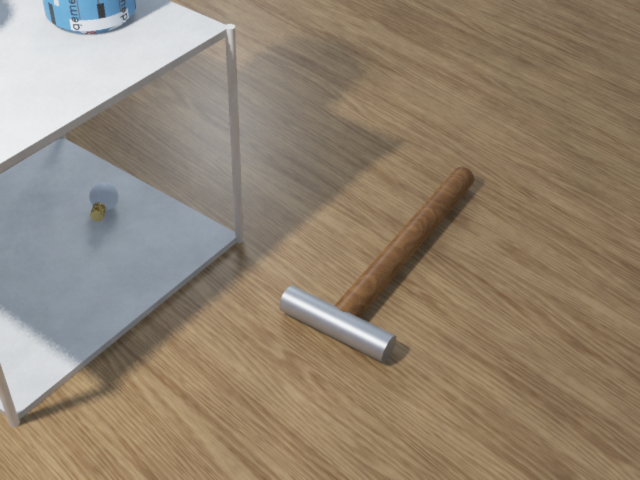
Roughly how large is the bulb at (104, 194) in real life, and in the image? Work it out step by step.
Actual size ≈ 3.4 cm
Endpoints: (104, 182), (104, 214)
Size in pixels = 214 − 182 = 32 px
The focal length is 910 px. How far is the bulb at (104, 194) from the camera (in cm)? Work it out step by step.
Depth = focal length × actual size ÷ size in pixels = 910 × 3.4 ÷ 32 = 96.7 cm
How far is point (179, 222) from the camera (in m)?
0.939
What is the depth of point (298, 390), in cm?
79.4
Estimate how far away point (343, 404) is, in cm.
78.4
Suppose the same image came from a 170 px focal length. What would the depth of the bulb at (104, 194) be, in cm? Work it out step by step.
Depth = focal length × actual size ÷ size in pixels = 170 × 3.4 ÷ 32 = 18.1 cm
